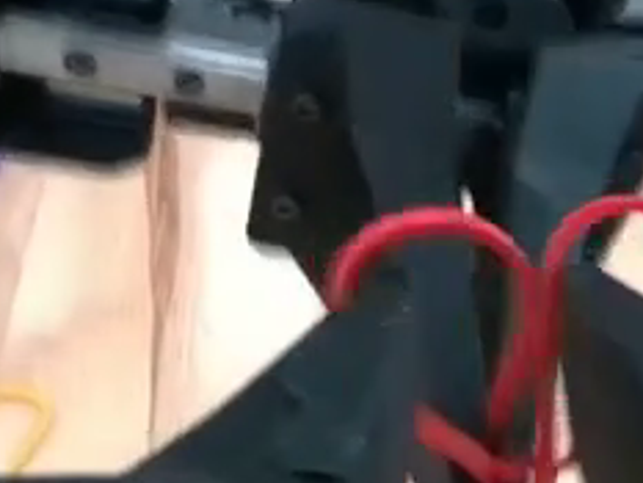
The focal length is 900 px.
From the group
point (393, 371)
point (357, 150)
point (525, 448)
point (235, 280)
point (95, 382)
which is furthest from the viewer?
point (235, 280)

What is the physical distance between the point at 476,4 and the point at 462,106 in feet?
0.064

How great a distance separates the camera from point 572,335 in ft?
0.310

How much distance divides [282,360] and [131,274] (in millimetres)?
266

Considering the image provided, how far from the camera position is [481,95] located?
0.555 feet

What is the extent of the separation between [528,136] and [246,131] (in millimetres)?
61

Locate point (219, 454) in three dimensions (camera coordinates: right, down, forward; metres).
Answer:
(-0.007, 0.015, 0.065)

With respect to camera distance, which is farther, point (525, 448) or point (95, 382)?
point (95, 382)

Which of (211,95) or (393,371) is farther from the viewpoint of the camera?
(211,95)

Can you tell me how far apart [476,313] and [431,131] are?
32 mm

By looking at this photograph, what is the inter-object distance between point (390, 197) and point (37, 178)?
284 millimetres

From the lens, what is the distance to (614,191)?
148 millimetres

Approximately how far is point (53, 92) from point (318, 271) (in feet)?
0.219

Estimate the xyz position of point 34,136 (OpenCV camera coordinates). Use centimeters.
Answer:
(-5.8, -2.2, 18.9)

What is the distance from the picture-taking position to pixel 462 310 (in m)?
0.128

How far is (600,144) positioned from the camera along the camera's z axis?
0.146 m

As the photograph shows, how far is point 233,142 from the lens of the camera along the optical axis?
0.432 metres

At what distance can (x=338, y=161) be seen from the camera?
0.511 ft

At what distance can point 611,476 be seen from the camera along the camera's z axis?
86 millimetres

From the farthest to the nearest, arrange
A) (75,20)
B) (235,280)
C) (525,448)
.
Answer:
(235,280) → (75,20) → (525,448)

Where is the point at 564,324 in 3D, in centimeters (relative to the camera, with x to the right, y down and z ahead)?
(2.7, 0.9, 9.7)

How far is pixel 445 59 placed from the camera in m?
0.145

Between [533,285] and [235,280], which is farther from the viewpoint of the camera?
[235,280]
